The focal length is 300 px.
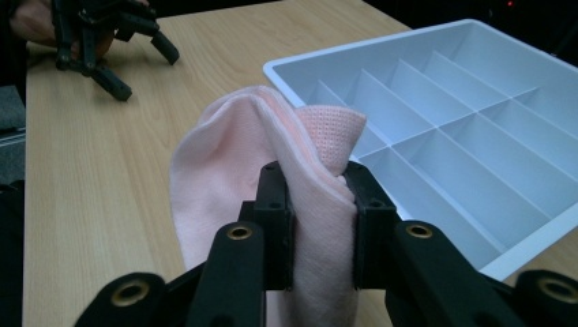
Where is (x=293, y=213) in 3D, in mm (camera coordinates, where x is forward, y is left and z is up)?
(81, -1, -14)

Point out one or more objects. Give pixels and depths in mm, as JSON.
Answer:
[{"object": "pink sock", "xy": [225, 177], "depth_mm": 108}, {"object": "tray", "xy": [477, 123], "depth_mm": 298}]

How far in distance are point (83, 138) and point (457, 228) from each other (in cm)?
35.9

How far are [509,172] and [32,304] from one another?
0.408m

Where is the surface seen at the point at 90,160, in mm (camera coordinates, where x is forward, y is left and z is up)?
(290, 195, 3)

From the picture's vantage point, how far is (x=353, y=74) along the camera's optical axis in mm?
335

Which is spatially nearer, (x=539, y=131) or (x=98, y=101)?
(x=539, y=131)

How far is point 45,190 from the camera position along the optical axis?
0.263 m

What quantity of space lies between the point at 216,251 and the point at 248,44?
1.511ft

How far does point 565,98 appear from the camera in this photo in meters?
0.322

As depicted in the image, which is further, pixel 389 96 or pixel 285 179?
pixel 389 96

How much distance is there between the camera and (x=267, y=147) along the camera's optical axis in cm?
10.1

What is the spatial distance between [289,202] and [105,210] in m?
0.234

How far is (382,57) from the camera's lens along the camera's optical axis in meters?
0.342

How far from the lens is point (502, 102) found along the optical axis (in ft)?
1.029

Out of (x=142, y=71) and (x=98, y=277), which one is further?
(x=142, y=71)

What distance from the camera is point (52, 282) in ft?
0.693

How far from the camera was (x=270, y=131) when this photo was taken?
0.295 ft
